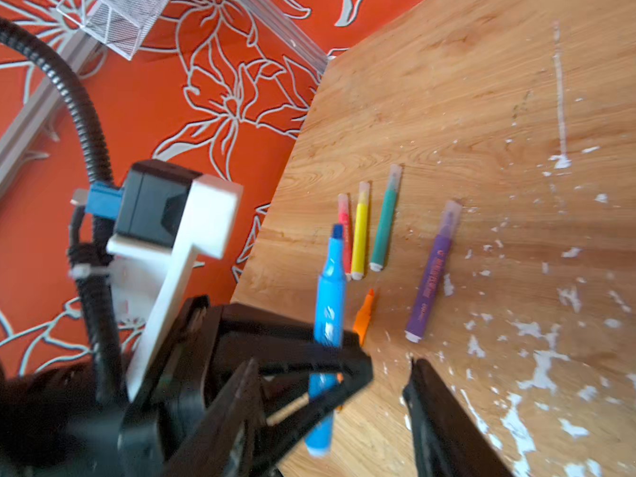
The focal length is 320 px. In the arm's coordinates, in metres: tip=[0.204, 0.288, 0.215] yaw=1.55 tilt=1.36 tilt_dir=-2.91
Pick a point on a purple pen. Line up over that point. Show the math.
Purple pen: pixel (415, 328)
Spot straight below the gripper: (585, 448)
Offset right in the image ≈ -0.093 m
Offset up in the image ≈ 0.092 m
Image right, in the arm's axes = (cos(yaw), sin(yaw)) = (cos(1.55), sin(1.55)) = (0.021, 1.000)
Image up, in the arm's axes = (-sin(yaw), cos(yaw)) = (-1.000, 0.021)
Move = offset right × image right + offset up × image up = -0.093 × (0.021, 1.000) + 0.092 × (-1.000, 0.021) = (-0.094, -0.091) m
New position = tip + move = (0.204, 0.288) + (-0.094, -0.091) = (0.110, 0.197) m
Length of the move = √((-0.094)² + (-0.091)²) = 0.131 m
Lined up already (within 0.02 m)? 0.131 ≥ 0.02, so no
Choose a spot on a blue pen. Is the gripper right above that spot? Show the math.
Blue pen: pixel (330, 289)
Spot straight below the gripper: (585, 448)
Offset right in the image ≈ -0.034 m
Offset up in the image ≈ 0.051 m
Image right, in the arm's axes = (cos(yaw), sin(yaw)) = (cos(1.55), sin(1.55)) = (0.021, 1.000)
Image up, in the arm's axes = (-sin(yaw), cos(yaw)) = (-1.000, 0.021)
Move = offset right × image right + offset up × image up = -0.034 × (0.021, 1.000) + 0.051 × (-1.000, 0.021) = (-0.052, -0.033) m
New position = tip + move = (0.204, 0.288) + (-0.052, -0.033) = (0.152, 0.255) m
Length of the move = √((-0.052)² + (-0.033)²) = 0.062 m
Lined up (within 0.02 m)? 0.062 ≥ 0.02, so no
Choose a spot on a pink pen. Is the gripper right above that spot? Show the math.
Pink pen: pixel (343, 196)
Spot straight below the gripper: (585, 448)
Offset right in the image ≈ -0.179 m
Offset up in the image ≈ 0.311 m
Image right, in the arm's axes = (cos(yaw), sin(yaw)) = (cos(1.55), sin(1.55)) = (0.021, 1.000)
Image up, in the arm's axes = (-sin(yaw), cos(yaw)) = (-1.000, 0.021)
Move = offset right × image right + offset up × image up = -0.179 × (0.021, 1.000) + 0.311 × (-1.000, 0.021) = (-0.315, -0.172) m
New position = tip + move = (0.204, 0.288) + (-0.315, -0.172) = (-0.111, 0.116) m
Length of the move = √((-0.315)² + (-0.172)²) = 0.359 m
Lined up (within 0.02 m)? 0.359 ≥ 0.02, so no
